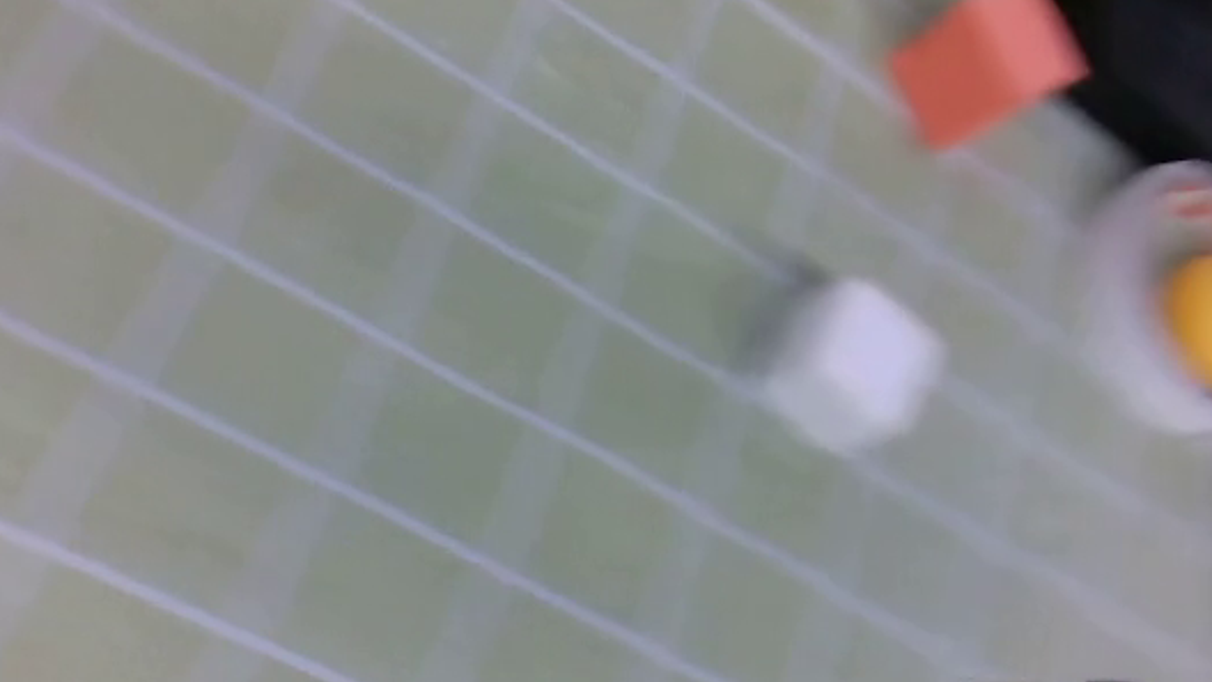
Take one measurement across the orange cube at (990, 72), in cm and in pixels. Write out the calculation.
Real size: about 3.9 cm
Edges: (955, 7), (1012, 114)
Apparent size = sqrt((1012 - 955)^2 + (114 - 7)^2) = 121 px
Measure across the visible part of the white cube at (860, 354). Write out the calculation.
Real size: about 4.5 cm
Edges: (814, 442), (890, 298)
Apparent size = sqrt((890 - 814)^2 + (442 - 298)^2) = 163 px
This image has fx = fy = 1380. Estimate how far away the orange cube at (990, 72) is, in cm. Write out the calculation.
Depth = focal length * real size / apparent size = 1380 * 3.9 / 121 = 44.5 cm
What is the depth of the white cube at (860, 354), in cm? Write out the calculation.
Depth = focal length * real size / apparent size = 1380 * 4.5 / 163 = 38.1 cm
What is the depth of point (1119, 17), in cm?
46.8
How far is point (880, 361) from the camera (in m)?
0.378
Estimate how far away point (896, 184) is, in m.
0.448
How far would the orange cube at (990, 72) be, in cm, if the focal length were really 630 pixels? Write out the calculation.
Depth = focal length * real size / apparent size = 630 * 3.9 / 121 = 20.3 cm
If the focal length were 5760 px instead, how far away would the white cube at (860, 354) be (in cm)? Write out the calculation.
Depth = focal length * real size / apparent size = 5760 * 4.5 / 163 = 159.0 cm
